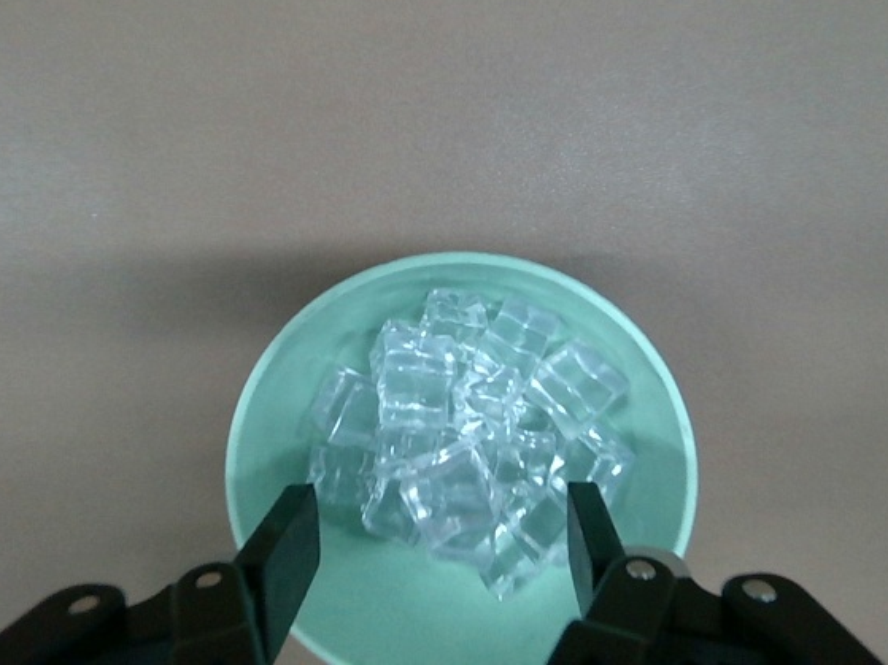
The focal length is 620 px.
The bowl at <288, 380> lies ahead of the gripper tips, along the gripper axis, by 0.030 m.
The gripper's remaining advance to be level with the ice at <463, 451> is 0.040 m.
Measured left/right from the fingertips, the bowl at <288, 380> sits 0.049 m left.
Compared with the fingertips, the ice at <463, 451> sits off to the side by 0.005 m right.
In image space, the end effector points at the bowl at <288, 380> after moving up.
